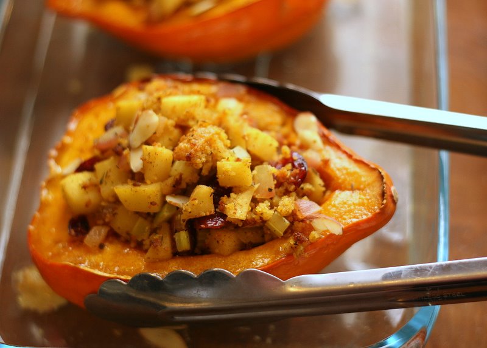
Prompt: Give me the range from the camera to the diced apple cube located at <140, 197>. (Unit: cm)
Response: 34.7 cm

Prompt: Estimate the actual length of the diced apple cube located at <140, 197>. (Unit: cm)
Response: 1.9 cm

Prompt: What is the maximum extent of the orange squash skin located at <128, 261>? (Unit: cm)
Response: 14.8 cm

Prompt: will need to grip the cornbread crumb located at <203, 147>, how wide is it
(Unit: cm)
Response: 2.3 cm

